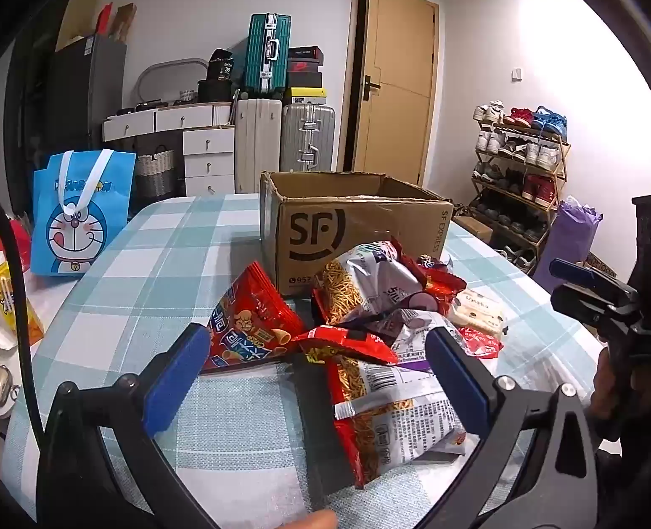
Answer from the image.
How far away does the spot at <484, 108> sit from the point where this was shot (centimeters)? 163.7 centimeters.
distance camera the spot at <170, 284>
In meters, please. 0.340 meters.
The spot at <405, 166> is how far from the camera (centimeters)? 288.8 centimeters.
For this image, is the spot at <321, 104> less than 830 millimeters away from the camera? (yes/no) No.
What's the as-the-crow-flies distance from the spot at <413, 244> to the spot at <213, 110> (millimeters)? 2085 millimeters.
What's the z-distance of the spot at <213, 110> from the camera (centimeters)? 169.7 centimeters.
